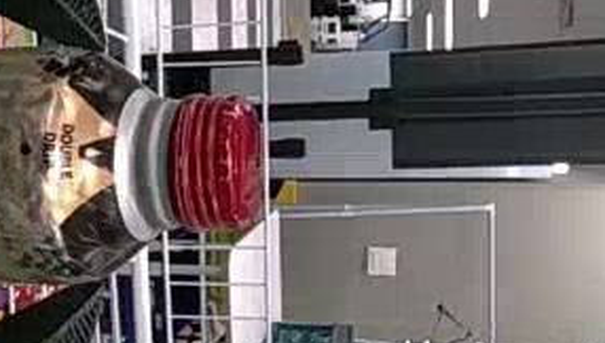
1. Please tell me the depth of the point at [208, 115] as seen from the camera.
0.12 m.
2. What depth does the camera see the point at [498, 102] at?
1.22 m.
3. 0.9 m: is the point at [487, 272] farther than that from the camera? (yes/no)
Yes.
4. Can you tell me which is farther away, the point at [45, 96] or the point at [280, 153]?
The point at [280, 153].
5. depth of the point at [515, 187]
1.92 m.
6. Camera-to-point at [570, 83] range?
1.21 m.
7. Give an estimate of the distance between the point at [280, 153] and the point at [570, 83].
0.86 m.
